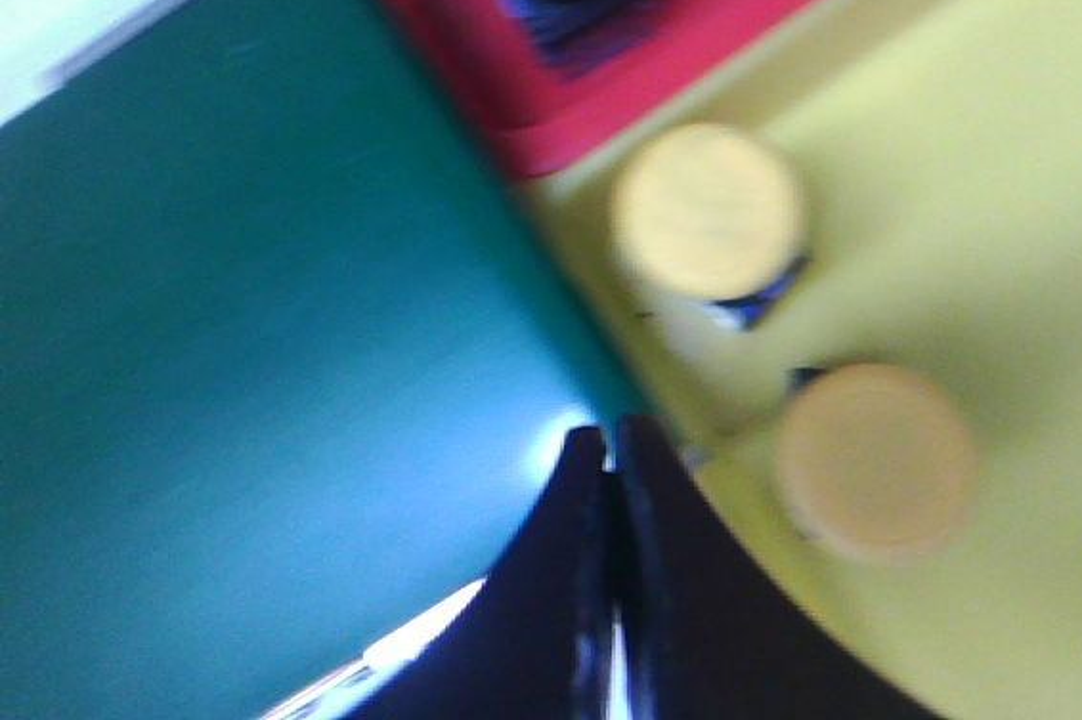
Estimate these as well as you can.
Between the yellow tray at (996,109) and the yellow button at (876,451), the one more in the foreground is the yellow button.
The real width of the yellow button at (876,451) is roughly 38mm.
